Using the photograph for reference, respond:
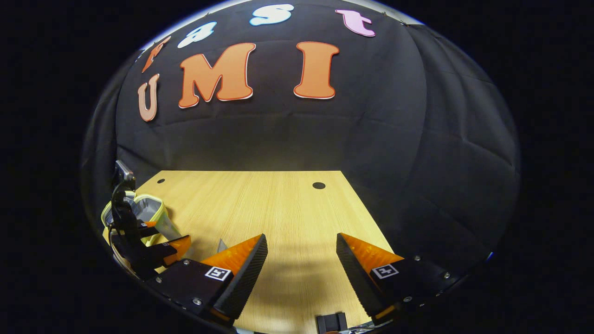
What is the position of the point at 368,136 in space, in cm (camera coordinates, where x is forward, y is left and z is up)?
(65.1, -34.5, 19.2)

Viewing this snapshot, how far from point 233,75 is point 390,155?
797 millimetres

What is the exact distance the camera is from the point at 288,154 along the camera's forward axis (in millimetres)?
691

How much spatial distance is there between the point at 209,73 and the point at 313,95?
0.465 metres

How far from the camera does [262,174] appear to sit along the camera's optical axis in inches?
28.18

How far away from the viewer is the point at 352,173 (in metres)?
0.779

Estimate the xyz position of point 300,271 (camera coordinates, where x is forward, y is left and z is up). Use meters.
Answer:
(0.268, -0.005, -0.259)

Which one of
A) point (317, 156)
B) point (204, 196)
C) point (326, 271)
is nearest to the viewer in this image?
point (326, 271)

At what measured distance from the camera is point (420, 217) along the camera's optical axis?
1.712 feet

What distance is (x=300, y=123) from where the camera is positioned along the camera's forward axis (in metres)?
0.603

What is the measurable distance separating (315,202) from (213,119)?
1.904 feet

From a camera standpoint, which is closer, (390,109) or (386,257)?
(386,257)

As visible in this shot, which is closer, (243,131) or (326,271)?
(326,271)

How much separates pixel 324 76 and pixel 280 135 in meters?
0.347

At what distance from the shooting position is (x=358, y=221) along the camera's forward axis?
0.425 metres

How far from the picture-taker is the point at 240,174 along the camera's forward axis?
2.327ft

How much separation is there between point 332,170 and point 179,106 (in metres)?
0.857

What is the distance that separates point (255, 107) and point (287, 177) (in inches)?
14.99

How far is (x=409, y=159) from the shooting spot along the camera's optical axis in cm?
54.3

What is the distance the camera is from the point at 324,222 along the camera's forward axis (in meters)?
0.427

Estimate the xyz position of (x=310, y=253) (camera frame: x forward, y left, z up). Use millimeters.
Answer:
(319, -31, -233)

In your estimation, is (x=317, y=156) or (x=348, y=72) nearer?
(x=348, y=72)

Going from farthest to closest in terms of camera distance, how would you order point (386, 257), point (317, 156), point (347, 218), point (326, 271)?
point (317, 156) > point (347, 218) > point (326, 271) > point (386, 257)
